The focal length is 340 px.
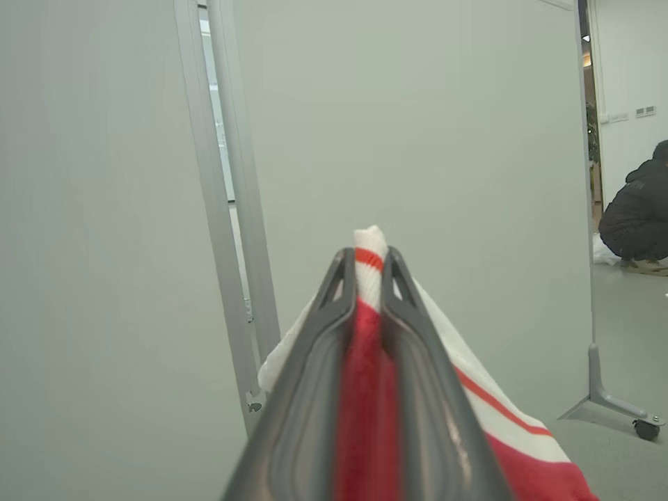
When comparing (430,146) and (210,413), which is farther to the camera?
(430,146)

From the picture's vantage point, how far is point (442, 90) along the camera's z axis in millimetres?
667

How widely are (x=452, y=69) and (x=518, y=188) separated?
332mm

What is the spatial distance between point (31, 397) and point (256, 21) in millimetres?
580

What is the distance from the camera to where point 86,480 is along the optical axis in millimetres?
453

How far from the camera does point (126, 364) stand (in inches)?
18.54

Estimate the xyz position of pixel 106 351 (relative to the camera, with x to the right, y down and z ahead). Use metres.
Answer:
(-0.297, 0.131, 0.458)

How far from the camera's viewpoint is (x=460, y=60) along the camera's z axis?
681 mm

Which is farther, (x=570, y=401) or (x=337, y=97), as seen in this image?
(x=570, y=401)

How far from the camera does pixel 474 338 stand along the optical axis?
2.566 ft

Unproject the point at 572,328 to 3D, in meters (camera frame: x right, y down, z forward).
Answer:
(0.716, 0.234, 0.977)

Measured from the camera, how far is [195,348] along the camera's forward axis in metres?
0.512

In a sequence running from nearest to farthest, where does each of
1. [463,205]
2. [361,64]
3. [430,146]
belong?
[361,64] → [430,146] → [463,205]

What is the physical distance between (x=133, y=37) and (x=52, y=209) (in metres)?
0.239

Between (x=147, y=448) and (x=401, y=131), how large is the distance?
0.650m

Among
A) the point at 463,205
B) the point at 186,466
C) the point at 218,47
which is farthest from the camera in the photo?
the point at 463,205

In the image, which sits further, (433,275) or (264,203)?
(433,275)

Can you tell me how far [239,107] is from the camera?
49.4cm

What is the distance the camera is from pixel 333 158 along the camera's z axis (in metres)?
0.580

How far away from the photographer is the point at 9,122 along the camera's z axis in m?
0.389

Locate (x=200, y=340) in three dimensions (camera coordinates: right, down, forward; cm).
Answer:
(-19.5, 13.2, 51.5)

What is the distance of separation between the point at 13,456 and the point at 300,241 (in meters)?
0.452

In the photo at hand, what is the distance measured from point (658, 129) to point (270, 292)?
13.263 feet
